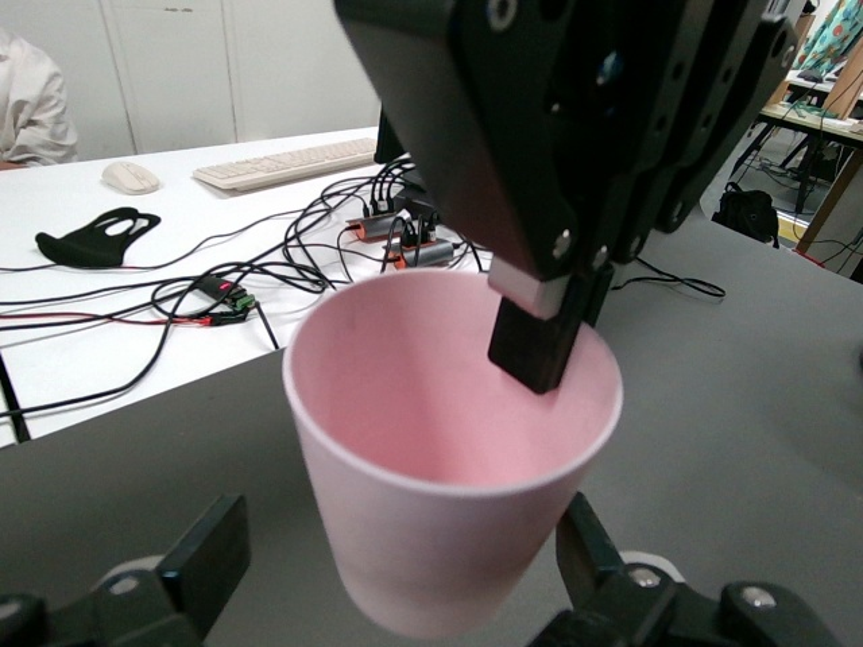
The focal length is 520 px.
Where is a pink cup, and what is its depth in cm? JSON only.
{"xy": [448, 471], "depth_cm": 19.7}
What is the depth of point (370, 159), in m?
1.124
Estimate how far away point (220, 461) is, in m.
0.471
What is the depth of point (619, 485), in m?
0.498
